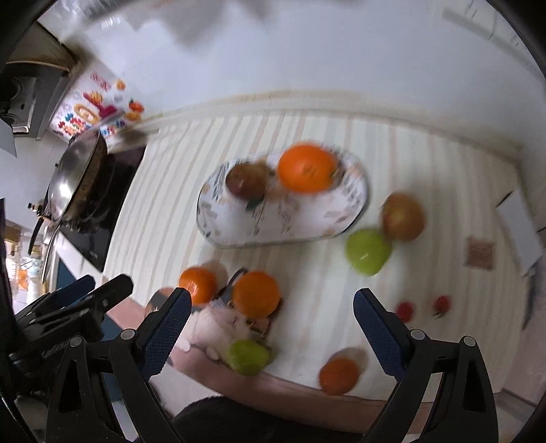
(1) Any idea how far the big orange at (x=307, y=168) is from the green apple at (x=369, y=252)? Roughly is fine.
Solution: I'd say 5 inches.
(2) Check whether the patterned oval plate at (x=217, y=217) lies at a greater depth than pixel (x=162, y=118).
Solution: nope
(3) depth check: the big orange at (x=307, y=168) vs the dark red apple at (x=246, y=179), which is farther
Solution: My answer is the dark red apple.
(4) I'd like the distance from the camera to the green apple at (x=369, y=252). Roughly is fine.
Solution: That's 9 inches.
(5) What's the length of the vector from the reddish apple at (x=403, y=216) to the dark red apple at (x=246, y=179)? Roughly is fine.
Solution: Roughly 9 inches in a straight line.
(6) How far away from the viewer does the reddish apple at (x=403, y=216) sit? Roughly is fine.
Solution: Approximately 9 inches.
